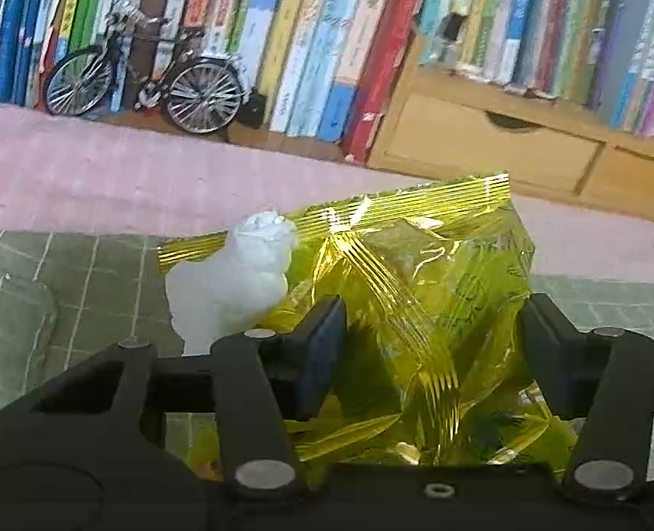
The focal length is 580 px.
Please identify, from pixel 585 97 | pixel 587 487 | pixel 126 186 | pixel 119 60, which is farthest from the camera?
pixel 585 97

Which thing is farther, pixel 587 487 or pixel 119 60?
pixel 119 60

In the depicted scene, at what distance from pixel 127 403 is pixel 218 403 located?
14 millimetres

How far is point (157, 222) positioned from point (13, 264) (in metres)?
0.104

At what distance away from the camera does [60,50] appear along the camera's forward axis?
0.404 metres

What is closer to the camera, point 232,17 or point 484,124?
point 232,17

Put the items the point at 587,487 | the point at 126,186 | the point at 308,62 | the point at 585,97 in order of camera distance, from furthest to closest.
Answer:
the point at 585,97
the point at 308,62
the point at 126,186
the point at 587,487

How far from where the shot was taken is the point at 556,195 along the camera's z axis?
573 millimetres

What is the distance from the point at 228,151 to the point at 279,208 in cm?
8.0

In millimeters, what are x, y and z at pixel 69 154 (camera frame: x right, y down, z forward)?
(-190, -72, 387)

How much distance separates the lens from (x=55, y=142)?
0.392 m

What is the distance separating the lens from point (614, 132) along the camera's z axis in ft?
1.813

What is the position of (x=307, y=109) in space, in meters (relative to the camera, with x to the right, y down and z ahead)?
(-0.020, -0.142, 0.518)

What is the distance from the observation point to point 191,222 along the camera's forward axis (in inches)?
14.73

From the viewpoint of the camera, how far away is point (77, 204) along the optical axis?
1.152ft

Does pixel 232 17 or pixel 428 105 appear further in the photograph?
pixel 428 105

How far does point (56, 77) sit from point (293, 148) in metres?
0.219

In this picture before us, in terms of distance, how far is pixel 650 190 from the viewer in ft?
1.970

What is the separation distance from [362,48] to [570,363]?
43.8 centimetres

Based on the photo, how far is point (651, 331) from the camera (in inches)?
16.31

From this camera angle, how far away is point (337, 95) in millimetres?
508

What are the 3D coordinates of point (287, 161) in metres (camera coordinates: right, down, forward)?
(-0.034, -0.086, 0.479)

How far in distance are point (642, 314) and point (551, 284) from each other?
0.091 meters
